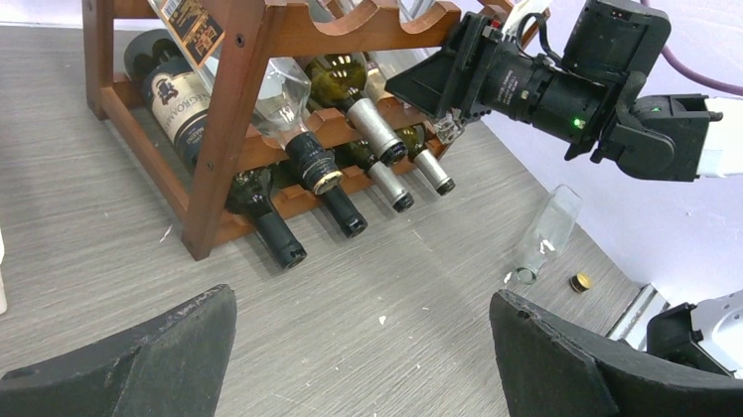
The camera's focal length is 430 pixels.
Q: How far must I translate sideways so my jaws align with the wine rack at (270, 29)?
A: 5.5 cm to the left to line up with the wine rack.
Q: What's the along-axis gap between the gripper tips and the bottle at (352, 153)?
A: 35.6 cm from the fingertips.
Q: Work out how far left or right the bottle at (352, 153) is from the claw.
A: Roughly 1.8 cm to the left for the bottle at (352, 153).
